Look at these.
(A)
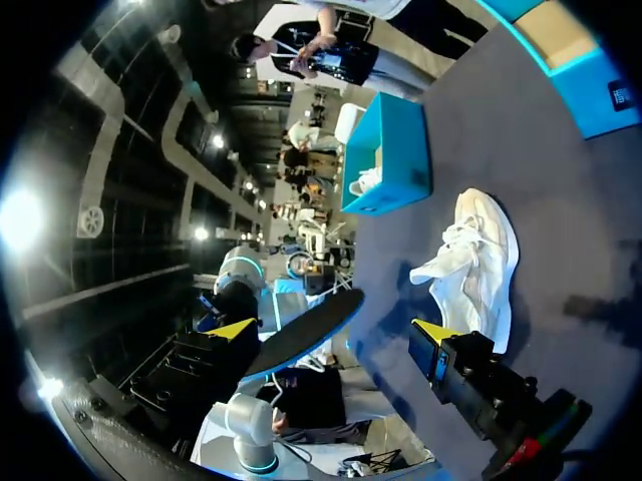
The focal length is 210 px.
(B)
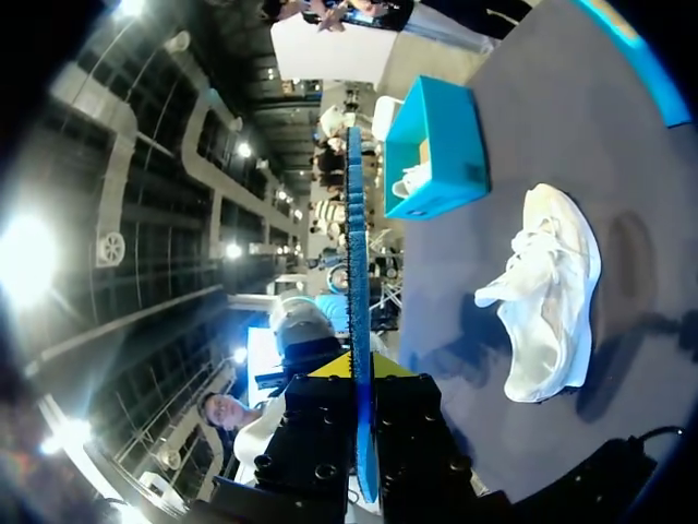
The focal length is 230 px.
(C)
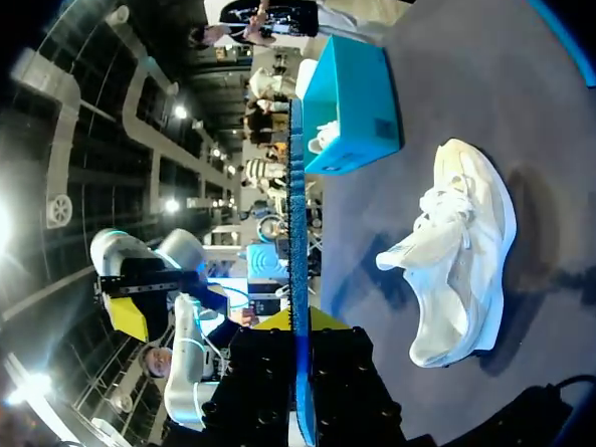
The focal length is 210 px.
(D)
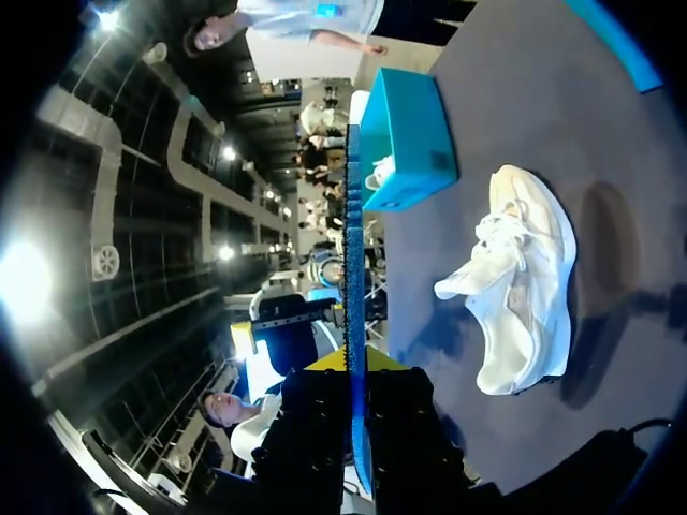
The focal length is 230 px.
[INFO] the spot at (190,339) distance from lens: 476 cm
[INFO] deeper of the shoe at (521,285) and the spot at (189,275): the spot at (189,275)
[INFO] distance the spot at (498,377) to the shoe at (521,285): 11 cm
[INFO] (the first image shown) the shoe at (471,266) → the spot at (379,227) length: 56 cm
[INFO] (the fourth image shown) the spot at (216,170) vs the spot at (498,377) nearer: the spot at (498,377)
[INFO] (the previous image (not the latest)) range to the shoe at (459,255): 16 cm
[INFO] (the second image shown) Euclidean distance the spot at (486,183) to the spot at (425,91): 25 cm
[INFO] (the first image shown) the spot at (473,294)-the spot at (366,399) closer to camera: the spot at (473,294)
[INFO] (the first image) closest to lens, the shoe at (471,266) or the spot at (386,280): the shoe at (471,266)
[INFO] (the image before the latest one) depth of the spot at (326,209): 92 cm
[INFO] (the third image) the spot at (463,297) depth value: 15 cm
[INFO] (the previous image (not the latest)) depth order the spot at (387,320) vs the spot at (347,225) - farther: the spot at (347,225)
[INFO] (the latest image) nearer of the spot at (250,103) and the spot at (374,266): the spot at (374,266)
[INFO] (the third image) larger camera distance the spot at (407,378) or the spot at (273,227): the spot at (273,227)
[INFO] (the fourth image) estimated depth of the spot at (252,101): 558 cm
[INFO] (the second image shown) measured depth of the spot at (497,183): 38 cm
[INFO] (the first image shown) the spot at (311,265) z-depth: 326 cm
